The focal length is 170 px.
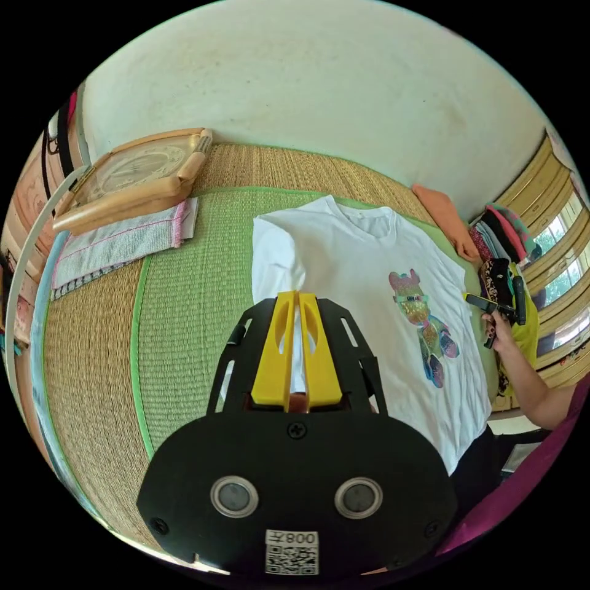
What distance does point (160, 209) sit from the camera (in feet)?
0.767

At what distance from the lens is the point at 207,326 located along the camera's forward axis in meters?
0.209

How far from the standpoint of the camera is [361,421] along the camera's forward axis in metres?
0.048

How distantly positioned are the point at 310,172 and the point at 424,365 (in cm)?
55.9

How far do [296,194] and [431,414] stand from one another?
55.7 centimetres

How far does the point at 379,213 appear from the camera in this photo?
0.421m

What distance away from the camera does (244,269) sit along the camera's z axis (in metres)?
0.254

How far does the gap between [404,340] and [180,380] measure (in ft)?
1.194

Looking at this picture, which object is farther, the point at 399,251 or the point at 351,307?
the point at 399,251

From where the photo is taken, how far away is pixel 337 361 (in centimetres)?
7.5

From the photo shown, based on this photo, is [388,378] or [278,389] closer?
[278,389]

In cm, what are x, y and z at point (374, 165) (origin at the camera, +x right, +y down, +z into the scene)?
(32.8, -57.2, 55.6)

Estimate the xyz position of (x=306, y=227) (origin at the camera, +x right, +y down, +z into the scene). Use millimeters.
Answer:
(19, -141, 317)

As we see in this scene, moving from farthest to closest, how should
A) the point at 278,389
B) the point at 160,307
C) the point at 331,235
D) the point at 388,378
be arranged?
the point at 331,235 > the point at 388,378 > the point at 160,307 > the point at 278,389

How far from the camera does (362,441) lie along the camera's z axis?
0.043 metres

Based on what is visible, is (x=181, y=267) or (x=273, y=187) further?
(x=273, y=187)

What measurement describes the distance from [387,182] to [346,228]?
0.488 meters

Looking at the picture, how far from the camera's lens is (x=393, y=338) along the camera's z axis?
11.01 inches

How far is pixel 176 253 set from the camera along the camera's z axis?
0.765 ft

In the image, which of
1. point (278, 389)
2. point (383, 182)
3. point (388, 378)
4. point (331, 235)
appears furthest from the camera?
point (383, 182)

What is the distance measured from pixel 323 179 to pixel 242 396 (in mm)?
534

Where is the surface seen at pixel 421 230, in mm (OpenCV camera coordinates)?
(412, -232, 460)

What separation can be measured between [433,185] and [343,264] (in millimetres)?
942
